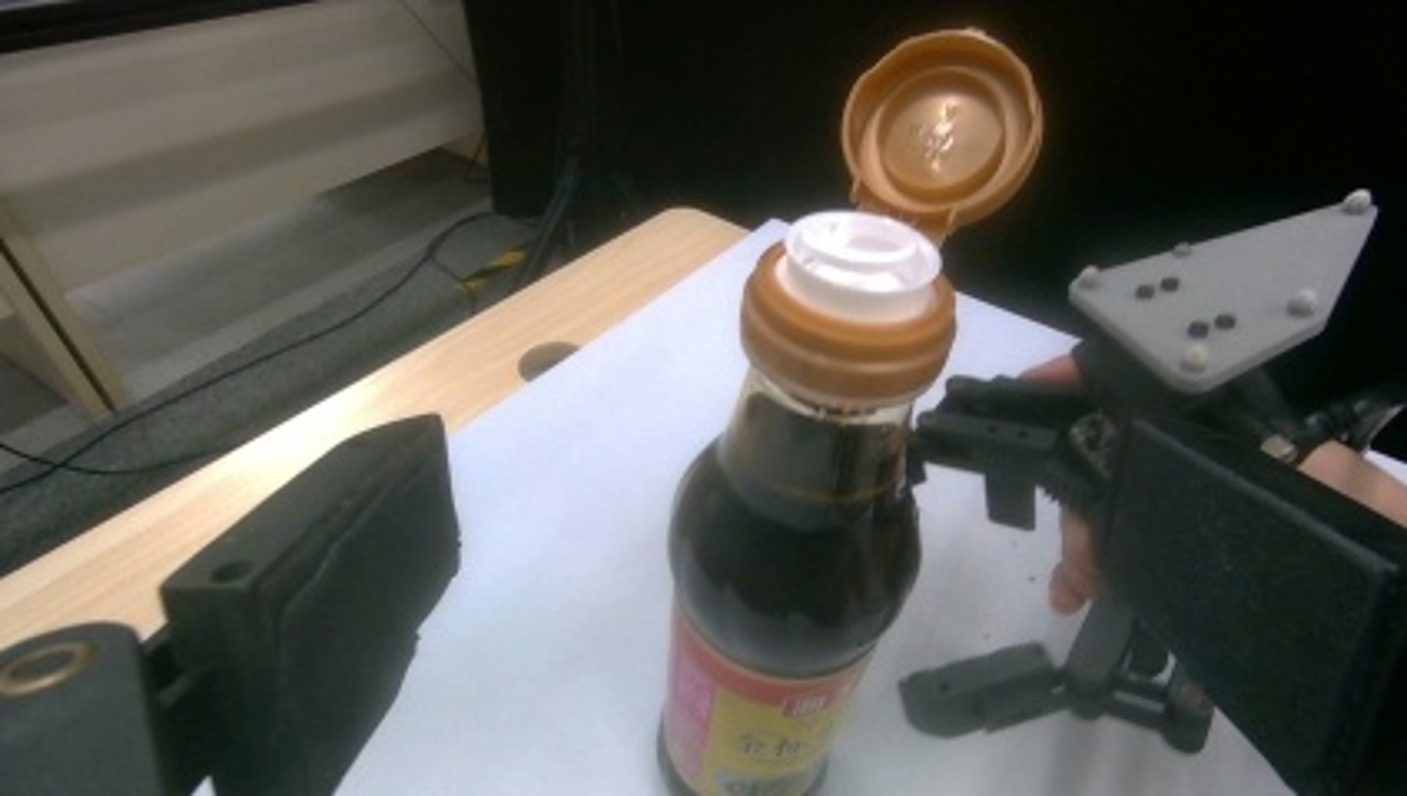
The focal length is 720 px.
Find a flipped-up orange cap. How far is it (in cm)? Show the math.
Pixel: (940, 134)
Endpoints: (844, 134), (1040, 134)
Apparent size = 1040 - 844 = 196 px
True size ≈ 3.9 cm
Distance = focal length × true size / apparent size = 720 × 3.9 / 196 = 14.3 cm
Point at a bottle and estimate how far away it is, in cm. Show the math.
Pixel: (794, 525)
Endpoints: (680, 488), (913, 524)
Apparent size = √((913 - 680)² + (524 - 488)²) = 236 px
True size ≈ 5.7 cm
Distance = focal length × true size / apparent size = 720 × 5.7 / 236 = 17.4 cm
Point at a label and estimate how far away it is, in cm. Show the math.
Pixel: (748, 721)
Endpoints: (667, 696), (830, 740)
Apparent size = √((830 - 667)² + (740 - 696)²) = 169 px
True size ≈ 5.1 cm
Distance = focal length × true size / apparent size = 720 × 5.1 / 169 = 21.7 cm
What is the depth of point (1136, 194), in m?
0.794
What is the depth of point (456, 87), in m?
1.674
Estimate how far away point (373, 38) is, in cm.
144.6
